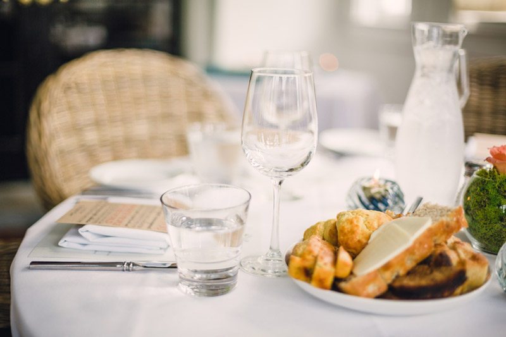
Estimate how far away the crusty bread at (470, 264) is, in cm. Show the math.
Opposite edges: (457, 237), (457, 294)
Real size ≈ 6.2 cm
Apparent size = 294 − 237 = 57 px
Focal length ≈ 560 px
Distance = focal length × real size ÷ apparent size = 560 × 6.2 ÷ 57 = 60.9 cm
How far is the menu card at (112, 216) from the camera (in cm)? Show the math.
Opposite edges: (57, 220), (166, 230)
Real size ≈ 16.4 cm
Apparent size = √((166 − 57)² + (230 − 220)²) = 109 px
Distance = focal length × real size ÷ apparent size = 560 × 16.4 ÷ 109 = 84.3 cm
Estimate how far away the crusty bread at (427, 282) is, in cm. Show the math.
Opposite edges: (392, 282), (464, 282)
Real size ≈ 7.6 cm
Apparent size = 464 − 392 = 72 px
Distance = focal length × real size ÷ apparent size = 560 × 7.6 ÷ 72 = 59.1 cm
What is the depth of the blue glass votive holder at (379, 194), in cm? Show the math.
Opposite edges: (347, 193), (404, 198)
Real size ≈ 9.3 cm
Apparent size = √((404 − 347)² + (198 − 193)²) = 57 px
Distance = focal length × real size ÷ apparent size = 560 × 9.3 ÷ 57 = 91.4 cm
